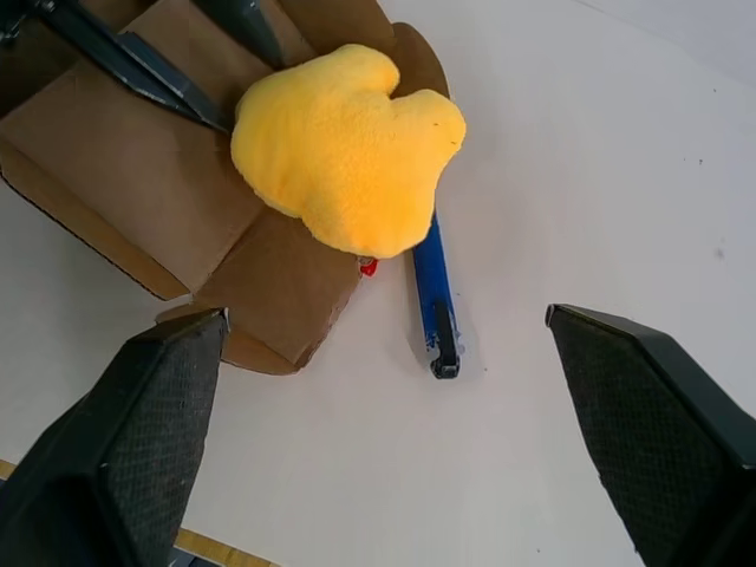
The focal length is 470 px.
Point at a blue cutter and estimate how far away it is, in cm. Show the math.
Location: (434, 289)
Endpoints: (418, 301), (450, 295)
Size in the image = √((450 − 418)² + (301 − 295)²) = 33 px
True size ≈ 1.5 cm
Distance = focal length × true size / size in the image = 470 × 1.5 / 33 = 21.4 cm
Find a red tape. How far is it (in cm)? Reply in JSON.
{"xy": [369, 267], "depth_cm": 21.9}
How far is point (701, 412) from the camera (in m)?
0.061
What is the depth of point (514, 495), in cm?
20.4
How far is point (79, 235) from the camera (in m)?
0.140
